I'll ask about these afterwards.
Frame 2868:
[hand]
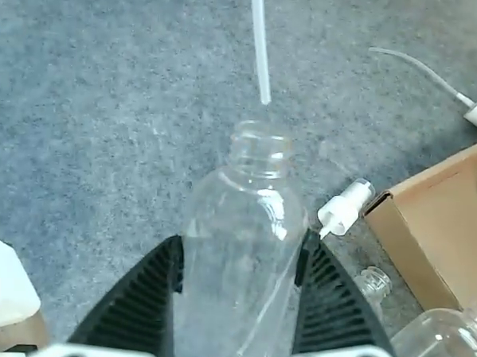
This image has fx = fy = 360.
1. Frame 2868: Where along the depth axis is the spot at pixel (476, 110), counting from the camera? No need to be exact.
29 cm
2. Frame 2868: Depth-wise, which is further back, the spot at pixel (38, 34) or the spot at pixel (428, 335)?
the spot at pixel (38, 34)
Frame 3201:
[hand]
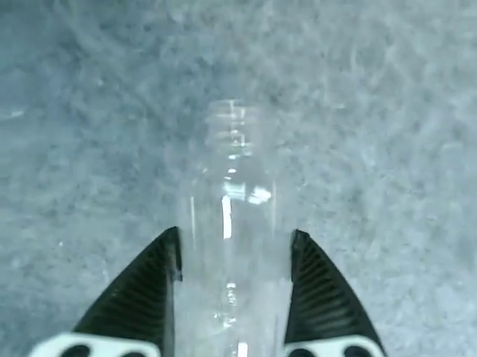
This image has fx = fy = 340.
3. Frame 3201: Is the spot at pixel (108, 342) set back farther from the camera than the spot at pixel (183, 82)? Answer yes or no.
no
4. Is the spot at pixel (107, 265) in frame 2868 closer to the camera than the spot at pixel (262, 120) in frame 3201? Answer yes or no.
no
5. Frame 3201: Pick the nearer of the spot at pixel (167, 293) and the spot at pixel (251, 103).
the spot at pixel (167, 293)
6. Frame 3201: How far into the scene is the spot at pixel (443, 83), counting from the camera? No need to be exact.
14 cm
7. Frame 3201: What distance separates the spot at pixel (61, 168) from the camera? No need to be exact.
14 cm
